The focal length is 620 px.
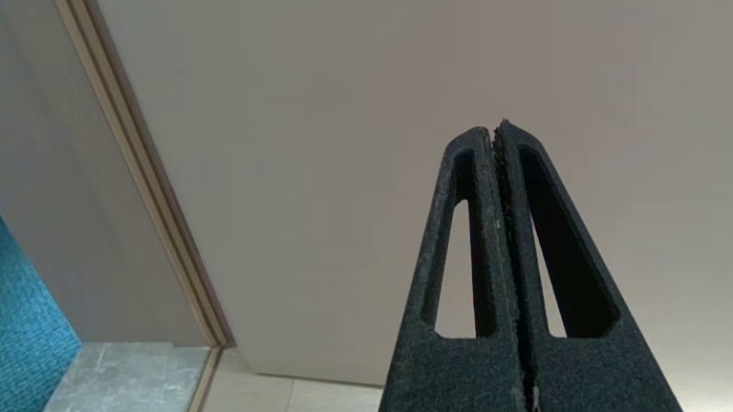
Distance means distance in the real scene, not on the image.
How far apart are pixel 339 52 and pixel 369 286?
1.075ft

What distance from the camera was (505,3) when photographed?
53.6 centimetres

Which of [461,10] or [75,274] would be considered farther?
[75,274]

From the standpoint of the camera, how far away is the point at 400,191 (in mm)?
702

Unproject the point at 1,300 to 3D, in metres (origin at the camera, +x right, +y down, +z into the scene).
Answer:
(-0.669, 0.173, 1.242)

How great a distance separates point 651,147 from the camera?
1.930 ft

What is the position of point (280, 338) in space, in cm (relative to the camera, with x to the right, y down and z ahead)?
(-12.1, 19.1, 93.5)

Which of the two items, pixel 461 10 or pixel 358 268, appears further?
pixel 358 268

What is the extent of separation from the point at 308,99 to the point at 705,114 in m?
0.393

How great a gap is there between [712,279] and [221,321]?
69.0 centimetres

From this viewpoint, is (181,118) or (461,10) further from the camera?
(181,118)

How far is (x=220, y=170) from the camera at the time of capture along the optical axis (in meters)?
0.751

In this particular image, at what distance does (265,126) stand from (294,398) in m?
0.463

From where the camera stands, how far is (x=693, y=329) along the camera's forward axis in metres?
0.728

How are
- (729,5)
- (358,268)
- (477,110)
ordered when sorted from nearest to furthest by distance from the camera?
(729,5), (477,110), (358,268)

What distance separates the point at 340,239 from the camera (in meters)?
0.774

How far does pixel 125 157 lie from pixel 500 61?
476 millimetres

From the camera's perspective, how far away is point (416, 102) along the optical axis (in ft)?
2.047

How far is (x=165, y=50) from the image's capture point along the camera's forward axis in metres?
0.662

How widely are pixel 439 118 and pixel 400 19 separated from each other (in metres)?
0.109

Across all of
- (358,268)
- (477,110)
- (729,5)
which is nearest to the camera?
(729,5)

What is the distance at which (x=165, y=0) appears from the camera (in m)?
0.626

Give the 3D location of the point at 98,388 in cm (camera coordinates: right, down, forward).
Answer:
(-40.5, 27.8, 102.0)
